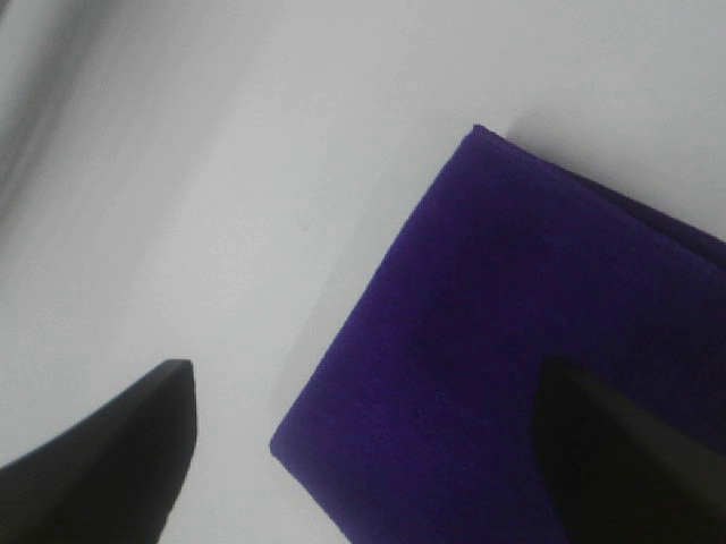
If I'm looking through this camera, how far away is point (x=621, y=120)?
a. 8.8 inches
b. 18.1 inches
a
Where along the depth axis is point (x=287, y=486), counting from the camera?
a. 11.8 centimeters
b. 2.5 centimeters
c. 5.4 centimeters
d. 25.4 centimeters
d
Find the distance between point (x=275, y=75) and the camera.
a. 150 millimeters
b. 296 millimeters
b
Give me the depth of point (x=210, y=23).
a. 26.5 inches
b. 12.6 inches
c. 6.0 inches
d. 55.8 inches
b
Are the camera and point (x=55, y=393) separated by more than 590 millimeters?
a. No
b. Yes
a
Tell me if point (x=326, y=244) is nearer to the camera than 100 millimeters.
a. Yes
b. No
b
